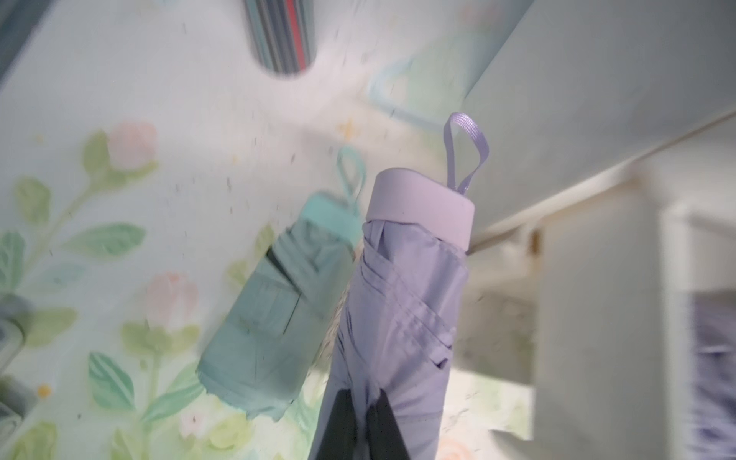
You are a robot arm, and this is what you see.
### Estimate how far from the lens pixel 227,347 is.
~17.6 centimetres

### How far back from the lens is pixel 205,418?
~19.4 centimetres

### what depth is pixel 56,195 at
~20.6 centimetres

